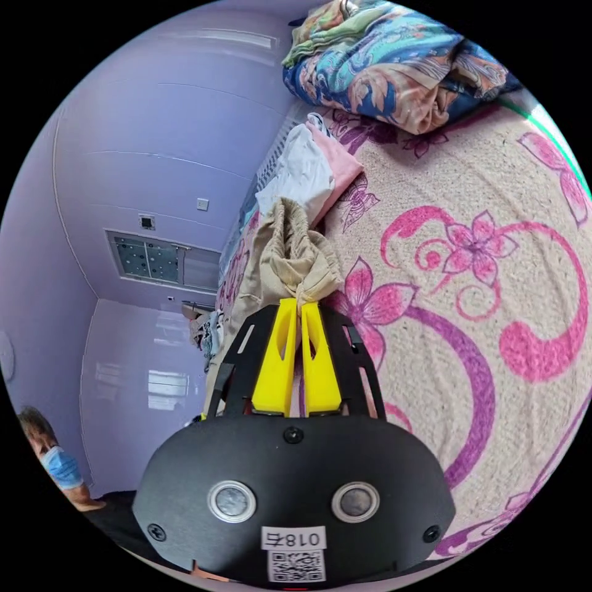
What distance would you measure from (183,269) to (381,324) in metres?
2.043

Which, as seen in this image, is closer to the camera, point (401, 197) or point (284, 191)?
point (401, 197)

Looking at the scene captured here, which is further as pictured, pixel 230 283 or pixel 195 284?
pixel 195 284

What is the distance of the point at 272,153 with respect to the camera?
71.4 cm

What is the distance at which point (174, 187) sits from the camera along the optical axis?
88.1 cm

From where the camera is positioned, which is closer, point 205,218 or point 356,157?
point 356,157

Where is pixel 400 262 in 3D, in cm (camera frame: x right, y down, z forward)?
(9.1, -3.5, 13.6)

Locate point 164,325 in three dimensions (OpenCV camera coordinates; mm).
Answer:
(-2028, 359, 2189)

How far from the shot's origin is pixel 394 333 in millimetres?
130

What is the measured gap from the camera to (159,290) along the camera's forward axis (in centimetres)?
181.7

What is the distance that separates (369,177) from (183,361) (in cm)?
282.7

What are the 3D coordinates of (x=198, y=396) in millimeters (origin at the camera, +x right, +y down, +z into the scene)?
(-1416, 1339, 2042)

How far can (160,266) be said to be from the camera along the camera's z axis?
1519 millimetres

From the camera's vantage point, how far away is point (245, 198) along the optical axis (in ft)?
3.287

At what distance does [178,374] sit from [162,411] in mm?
596

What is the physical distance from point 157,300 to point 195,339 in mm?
799

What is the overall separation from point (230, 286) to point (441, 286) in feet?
2.693

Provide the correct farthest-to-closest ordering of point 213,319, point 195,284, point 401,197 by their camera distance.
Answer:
point 195,284, point 213,319, point 401,197

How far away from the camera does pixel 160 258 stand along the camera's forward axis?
143.0 centimetres

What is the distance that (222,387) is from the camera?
2.57 inches

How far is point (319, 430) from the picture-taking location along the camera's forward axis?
4.5 cm

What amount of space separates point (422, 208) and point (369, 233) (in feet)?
0.211

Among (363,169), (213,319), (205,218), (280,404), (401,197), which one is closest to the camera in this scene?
(280,404)
